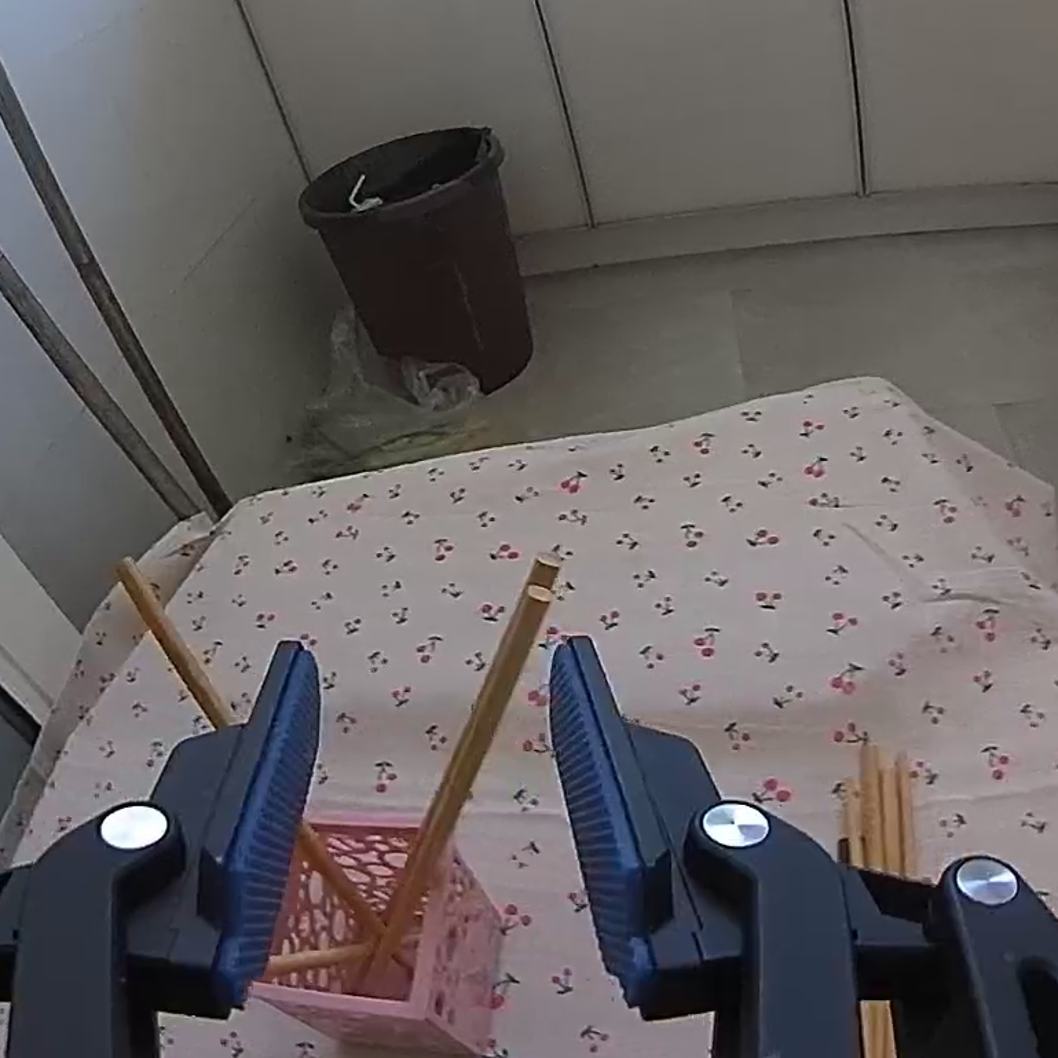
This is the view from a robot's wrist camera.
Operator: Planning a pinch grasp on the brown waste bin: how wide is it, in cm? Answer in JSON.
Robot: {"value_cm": 21.1}
